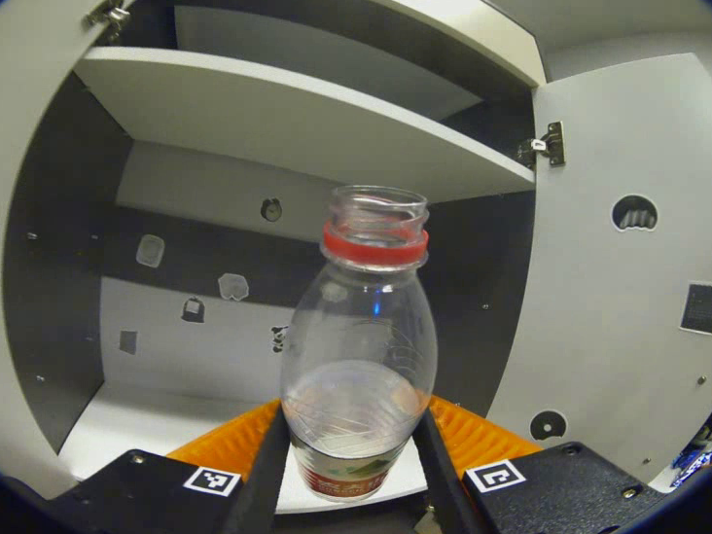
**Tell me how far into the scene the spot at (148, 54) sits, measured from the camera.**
I'd say 14.0 cm.

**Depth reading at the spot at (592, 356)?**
Roughly 21.3 cm.

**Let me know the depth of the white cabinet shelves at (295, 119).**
Estimated at 25.4 cm.

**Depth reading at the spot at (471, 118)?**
I'd estimate 40.2 cm.

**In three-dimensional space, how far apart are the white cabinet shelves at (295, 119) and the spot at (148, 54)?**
~15.4 cm

